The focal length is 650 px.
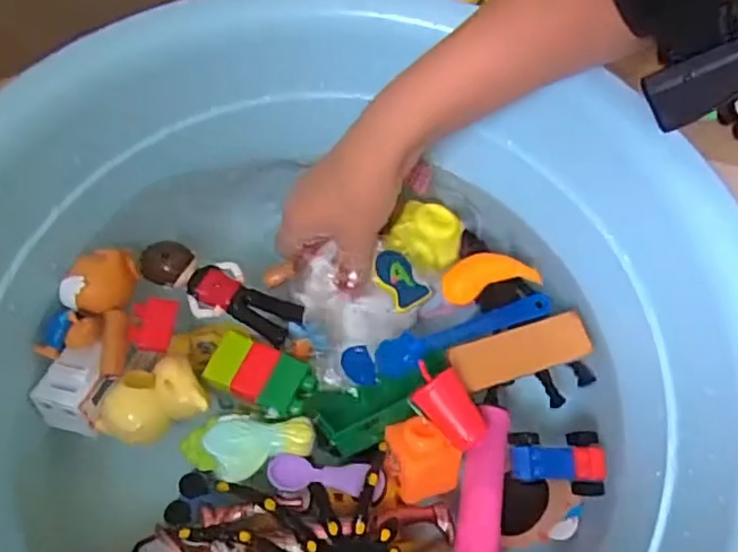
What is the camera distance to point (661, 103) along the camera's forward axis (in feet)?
1.027

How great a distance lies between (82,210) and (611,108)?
32.5cm

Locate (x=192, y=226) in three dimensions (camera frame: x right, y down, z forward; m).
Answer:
(-0.126, -0.035, 0.462)

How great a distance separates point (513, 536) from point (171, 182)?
12.51 inches

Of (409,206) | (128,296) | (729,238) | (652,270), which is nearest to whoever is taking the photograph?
(729,238)

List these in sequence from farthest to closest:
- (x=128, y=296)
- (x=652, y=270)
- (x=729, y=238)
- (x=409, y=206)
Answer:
1. (x=409, y=206)
2. (x=128, y=296)
3. (x=652, y=270)
4. (x=729, y=238)

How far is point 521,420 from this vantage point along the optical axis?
1.438 feet

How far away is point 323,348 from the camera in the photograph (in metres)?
0.399

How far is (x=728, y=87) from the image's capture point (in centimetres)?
29.8

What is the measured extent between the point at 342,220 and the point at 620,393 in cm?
19.8

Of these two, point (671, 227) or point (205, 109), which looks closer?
point (671, 227)

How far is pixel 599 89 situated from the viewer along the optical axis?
14.36 inches

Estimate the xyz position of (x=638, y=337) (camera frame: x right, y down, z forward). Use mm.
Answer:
(158, 36, 377)

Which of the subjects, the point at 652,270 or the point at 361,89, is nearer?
the point at 652,270

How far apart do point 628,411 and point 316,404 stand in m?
0.184

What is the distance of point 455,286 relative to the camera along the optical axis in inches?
16.24

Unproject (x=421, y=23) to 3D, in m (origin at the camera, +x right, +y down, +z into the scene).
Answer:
(0.032, -0.154, 0.394)

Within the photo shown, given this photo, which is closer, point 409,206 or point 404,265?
point 404,265

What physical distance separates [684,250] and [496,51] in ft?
0.492

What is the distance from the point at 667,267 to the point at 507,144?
129 mm

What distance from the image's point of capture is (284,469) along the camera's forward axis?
14.65 inches

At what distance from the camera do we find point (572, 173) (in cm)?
40.2

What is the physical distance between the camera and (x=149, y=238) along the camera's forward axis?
0.448 meters
